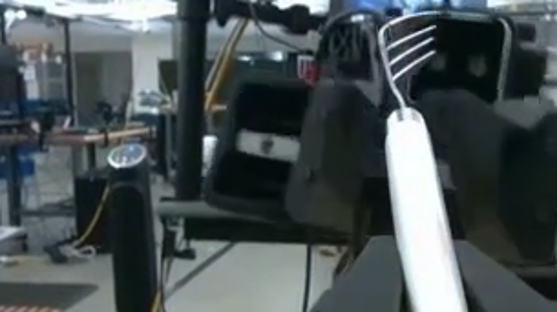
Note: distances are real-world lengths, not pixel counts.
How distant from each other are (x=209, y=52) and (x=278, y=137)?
0.899m

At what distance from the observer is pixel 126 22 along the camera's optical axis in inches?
212.59

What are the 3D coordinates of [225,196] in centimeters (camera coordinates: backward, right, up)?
(-25.5, -2.1, -1.7)

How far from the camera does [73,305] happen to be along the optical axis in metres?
3.365

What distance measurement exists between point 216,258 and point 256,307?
2.994 feet

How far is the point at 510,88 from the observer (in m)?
0.247

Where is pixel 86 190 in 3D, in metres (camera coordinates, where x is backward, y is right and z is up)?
(-4.460, -1.342, -0.249)

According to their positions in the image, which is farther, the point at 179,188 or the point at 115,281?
the point at 115,281

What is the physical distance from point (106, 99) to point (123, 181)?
3706 millimetres

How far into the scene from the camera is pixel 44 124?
4.753 m

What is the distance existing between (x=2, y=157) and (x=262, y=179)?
4939 mm

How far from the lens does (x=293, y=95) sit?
0.263m

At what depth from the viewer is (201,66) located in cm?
107.9

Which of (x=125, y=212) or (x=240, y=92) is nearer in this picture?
(x=240, y=92)

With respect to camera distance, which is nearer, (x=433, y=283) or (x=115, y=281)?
(x=433, y=283)

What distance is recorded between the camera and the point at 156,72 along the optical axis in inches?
216.19

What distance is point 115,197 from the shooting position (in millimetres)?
1909

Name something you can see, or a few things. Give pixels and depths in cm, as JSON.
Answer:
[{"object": "white-handled fork", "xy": [419, 190], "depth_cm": 9.8}]
